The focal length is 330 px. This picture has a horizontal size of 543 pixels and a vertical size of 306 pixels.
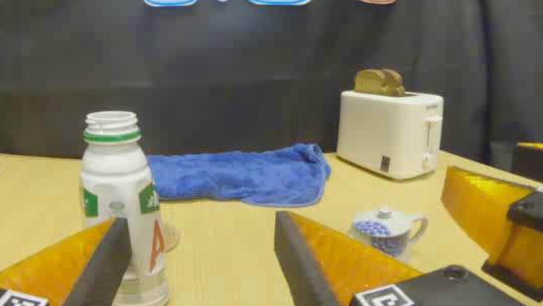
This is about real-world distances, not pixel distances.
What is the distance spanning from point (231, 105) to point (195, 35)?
7.35 inches

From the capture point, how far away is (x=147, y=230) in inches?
8.66

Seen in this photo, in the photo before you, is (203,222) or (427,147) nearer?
(203,222)

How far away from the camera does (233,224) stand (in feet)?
1.47

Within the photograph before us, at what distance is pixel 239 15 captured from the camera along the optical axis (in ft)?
2.07

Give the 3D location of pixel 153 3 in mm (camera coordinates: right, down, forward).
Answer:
(-236, -344, 568)

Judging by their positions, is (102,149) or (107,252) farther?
(102,149)

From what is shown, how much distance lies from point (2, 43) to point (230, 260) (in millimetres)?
679

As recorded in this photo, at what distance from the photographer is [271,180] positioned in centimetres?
55.9

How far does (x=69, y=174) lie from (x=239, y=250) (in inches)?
15.44

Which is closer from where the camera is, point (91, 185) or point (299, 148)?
point (91, 185)

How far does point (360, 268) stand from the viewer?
0.11 meters

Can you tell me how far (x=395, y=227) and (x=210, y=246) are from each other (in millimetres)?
218

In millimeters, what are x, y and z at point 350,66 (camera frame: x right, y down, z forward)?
(195, -219, 736)

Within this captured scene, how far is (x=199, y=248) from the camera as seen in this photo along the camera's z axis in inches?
15.16

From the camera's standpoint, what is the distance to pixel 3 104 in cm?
53.7

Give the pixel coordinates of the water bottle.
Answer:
(121, 205)

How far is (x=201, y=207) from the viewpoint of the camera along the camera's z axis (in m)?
0.49
